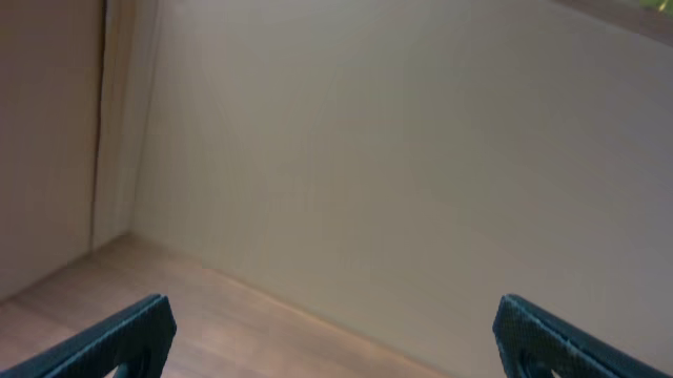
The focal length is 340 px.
What is the depth value of the spot at [223, 109]? Tell me briefly.
0.668 metres from the camera.
From where this photo was taken, how far away is the spot at [342, 96]? Tell me briefly.
Its depth is about 0.605 metres.
Is the spot at [339, 292] in excess of 2 metres from the lens? Write 1 for yes and 0 for no.
0
How far is the spot at [26, 323] to the spot at [342, 96]? Tell me briefly.
approx 0.661 metres
How distant is the spot at [63, 352] from the spot at [339, 292]? Tell me briefly.
0.739 metres or so.
The spot at [539, 344] to the spot at [462, 84], how far? Tell me briefly.
My estimate is 0.545 metres.
what depth is the spot at [462, 84] at
Tell me briefly.
Maybe 0.554 metres.
The spot at [539, 344] is how far from the camera? Tell me briefly.
Maybe 0.076 metres.
